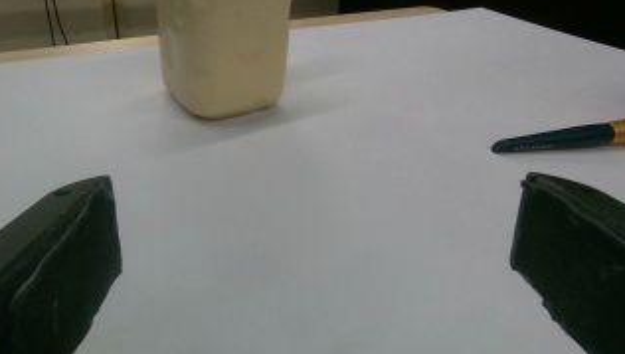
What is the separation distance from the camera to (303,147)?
0.30 metres

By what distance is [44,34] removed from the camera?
1.23 metres

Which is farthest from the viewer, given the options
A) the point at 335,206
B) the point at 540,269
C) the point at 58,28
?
the point at 58,28

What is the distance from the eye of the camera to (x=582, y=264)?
0.260ft

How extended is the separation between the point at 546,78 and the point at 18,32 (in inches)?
54.02

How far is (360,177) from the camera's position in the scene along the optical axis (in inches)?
11.00

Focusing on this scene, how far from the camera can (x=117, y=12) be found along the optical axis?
53.30 inches

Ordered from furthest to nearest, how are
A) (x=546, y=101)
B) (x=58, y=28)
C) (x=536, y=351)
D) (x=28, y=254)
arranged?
(x=58, y=28) > (x=546, y=101) > (x=536, y=351) > (x=28, y=254)

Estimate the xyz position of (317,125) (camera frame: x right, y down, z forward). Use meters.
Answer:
(0.003, -0.040, 0.329)

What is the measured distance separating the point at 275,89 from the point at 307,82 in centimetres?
7.2

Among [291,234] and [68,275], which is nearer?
[68,275]

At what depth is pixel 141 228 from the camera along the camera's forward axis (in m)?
0.22

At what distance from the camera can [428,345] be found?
18.4 centimetres

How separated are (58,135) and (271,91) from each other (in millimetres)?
156

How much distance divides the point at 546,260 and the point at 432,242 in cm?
15.2

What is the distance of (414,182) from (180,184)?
0.15 meters

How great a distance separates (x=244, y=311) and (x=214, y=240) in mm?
46

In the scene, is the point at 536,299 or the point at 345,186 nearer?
the point at 536,299

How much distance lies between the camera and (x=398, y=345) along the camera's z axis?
0.18 metres

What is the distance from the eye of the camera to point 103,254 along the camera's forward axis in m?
0.08

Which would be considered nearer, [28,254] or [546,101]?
[28,254]

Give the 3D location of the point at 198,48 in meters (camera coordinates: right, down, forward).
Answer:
(-0.076, -0.086, 0.277)

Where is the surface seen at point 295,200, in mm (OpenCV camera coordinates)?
(-10, 14, 252)
